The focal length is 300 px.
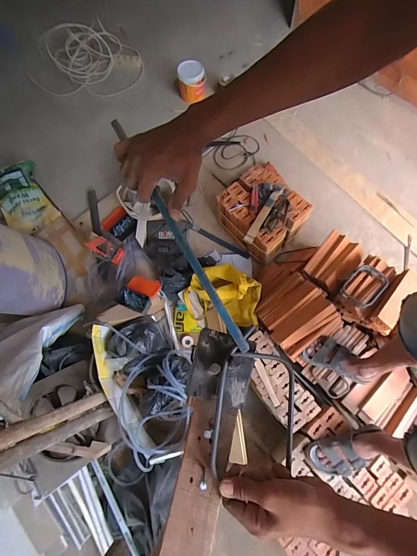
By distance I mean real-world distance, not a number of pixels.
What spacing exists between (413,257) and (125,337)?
1.383 meters

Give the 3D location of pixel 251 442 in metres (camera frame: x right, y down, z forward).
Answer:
(0.170, 0.654, 1.183)

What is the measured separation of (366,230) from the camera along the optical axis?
4.835 ft

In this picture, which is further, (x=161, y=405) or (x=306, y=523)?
(x=161, y=405)

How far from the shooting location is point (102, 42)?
1791 millimetres

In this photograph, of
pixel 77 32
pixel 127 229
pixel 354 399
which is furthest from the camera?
pixel 77 32

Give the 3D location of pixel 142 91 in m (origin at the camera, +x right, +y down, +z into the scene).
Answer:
(-0.367, -1.032, 1.643)

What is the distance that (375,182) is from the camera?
153.5 cm

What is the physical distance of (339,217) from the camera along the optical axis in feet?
4.942

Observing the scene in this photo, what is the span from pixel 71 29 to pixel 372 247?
211.4 cm

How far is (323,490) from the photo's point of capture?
0.323m

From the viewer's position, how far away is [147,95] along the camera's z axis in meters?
1.662

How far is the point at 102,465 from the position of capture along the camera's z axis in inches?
46.69

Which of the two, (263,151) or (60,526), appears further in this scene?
(263,151)

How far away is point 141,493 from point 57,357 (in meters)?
0.587

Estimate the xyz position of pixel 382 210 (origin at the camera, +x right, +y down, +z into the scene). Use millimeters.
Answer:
(881, -341, 1505)

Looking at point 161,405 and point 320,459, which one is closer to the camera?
point 320,459

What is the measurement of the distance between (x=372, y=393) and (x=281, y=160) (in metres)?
1.177

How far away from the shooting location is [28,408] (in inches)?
41.98

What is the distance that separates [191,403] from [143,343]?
843 mm

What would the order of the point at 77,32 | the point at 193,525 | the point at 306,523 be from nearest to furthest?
the point at 306,523 < the point at 193,525 < the point at 77,32

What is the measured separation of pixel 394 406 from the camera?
40.60 inches

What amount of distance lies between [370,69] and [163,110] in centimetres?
163.7
